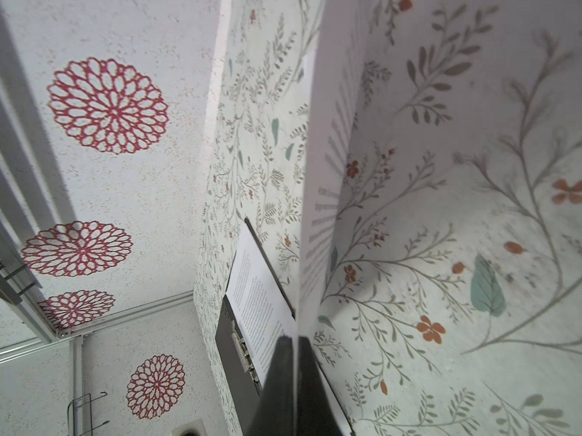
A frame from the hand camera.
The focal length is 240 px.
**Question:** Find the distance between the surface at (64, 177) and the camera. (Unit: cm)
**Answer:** about 47.2 centimeters

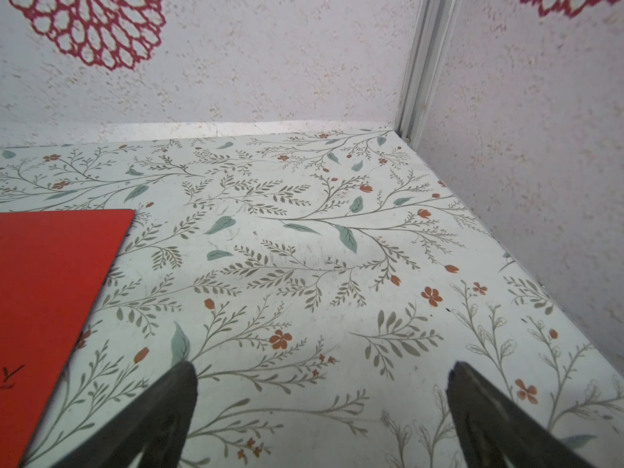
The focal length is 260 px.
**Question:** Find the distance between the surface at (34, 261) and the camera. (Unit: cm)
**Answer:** about 23.3 centimeters

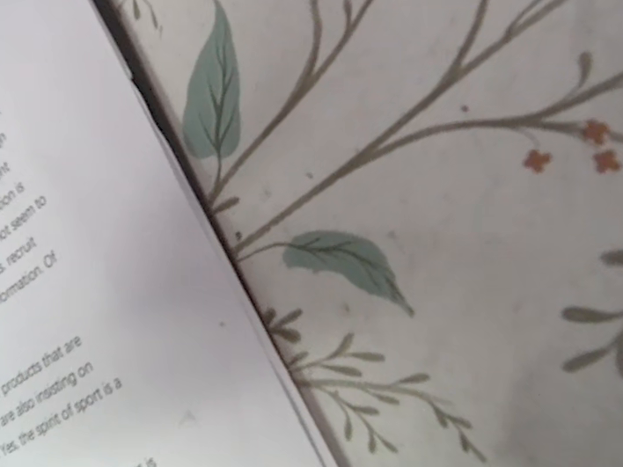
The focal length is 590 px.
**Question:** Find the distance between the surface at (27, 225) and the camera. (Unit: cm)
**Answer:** about 13.8 centimeters

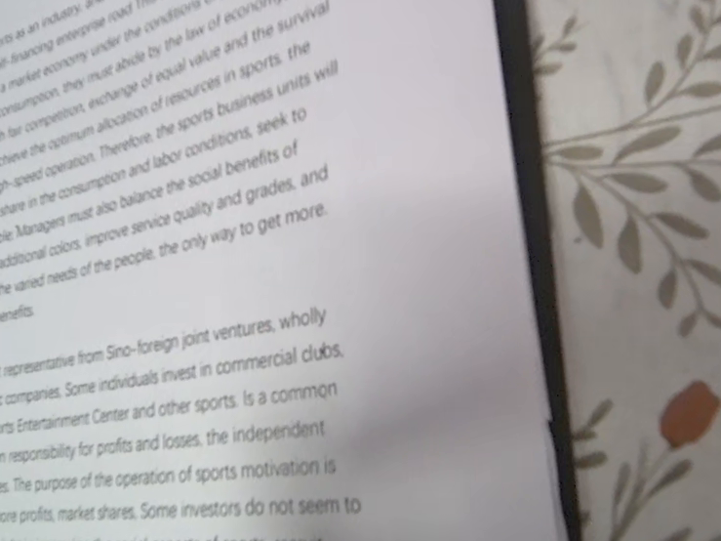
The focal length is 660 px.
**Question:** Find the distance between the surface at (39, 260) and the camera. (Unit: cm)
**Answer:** about 15.9 centimeters

